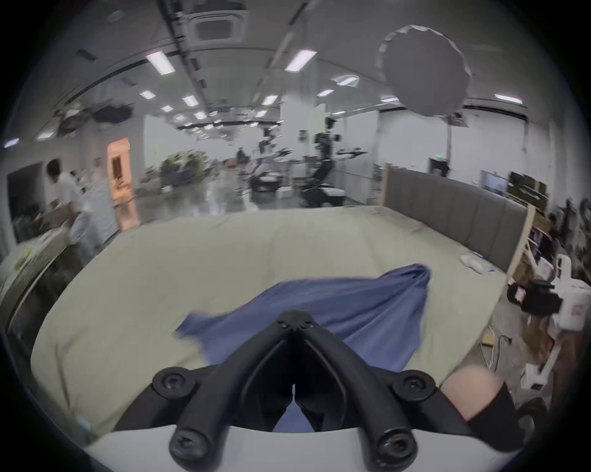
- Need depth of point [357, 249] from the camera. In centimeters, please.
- Point [357, 249] has a depth from the camera of 71.2 cm.
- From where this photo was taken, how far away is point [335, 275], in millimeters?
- Point [335, 275] appears at a camera distance of 532 mm.
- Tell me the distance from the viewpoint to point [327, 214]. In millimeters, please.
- Along the camera's viewing axis, point [327, 214] is 1217 mm out.
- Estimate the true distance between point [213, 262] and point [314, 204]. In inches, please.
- A string stretched from point [213, 262] to point [314, 204] would measure 91.0 in.
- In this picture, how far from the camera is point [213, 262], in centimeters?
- Along the camera's viewing axis, point [213, 262] is 57.8 cm out.
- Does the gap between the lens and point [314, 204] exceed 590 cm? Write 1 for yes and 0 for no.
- 0
